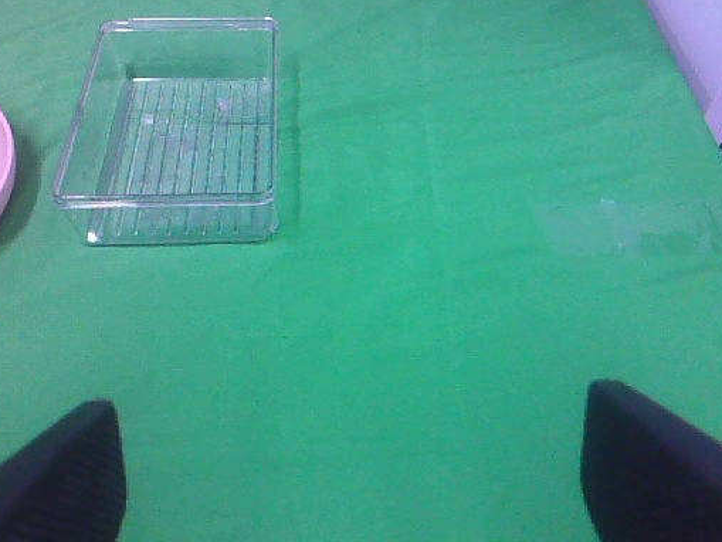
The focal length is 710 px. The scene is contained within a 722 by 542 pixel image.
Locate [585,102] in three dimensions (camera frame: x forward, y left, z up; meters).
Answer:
(0.559, -0.175, 0.131)

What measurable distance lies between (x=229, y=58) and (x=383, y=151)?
14.8cm

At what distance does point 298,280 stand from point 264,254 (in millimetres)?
30

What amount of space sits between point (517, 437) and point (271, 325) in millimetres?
151

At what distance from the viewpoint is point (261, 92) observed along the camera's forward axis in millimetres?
552

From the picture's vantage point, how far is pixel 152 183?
48.6 centimetres

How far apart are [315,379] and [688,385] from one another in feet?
0.683

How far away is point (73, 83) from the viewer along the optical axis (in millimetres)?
551

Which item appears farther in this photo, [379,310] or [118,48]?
[118,48]

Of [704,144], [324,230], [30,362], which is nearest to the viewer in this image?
[30,362]

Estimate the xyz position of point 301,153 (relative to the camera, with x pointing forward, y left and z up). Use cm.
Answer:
(51.2, 4.3, 8.5)

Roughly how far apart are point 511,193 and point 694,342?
14.9 centimetres

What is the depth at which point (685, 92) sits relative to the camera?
57.2 cm

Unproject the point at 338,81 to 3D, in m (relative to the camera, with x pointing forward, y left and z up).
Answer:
(0.565, 0.018, 0.152)

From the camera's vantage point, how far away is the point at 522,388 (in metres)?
0.400

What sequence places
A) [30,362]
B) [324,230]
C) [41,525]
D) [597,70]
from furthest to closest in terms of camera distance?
[597,70] → [324,230] → [30,362] → [41,525]

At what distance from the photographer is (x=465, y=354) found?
0.412 meters

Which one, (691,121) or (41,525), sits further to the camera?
(691,121)

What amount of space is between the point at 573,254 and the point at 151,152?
11.85 inches

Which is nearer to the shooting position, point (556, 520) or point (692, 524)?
point (692, 524)

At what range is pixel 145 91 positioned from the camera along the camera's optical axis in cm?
54.9

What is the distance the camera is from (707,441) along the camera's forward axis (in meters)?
0.098

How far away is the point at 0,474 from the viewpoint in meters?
0.091
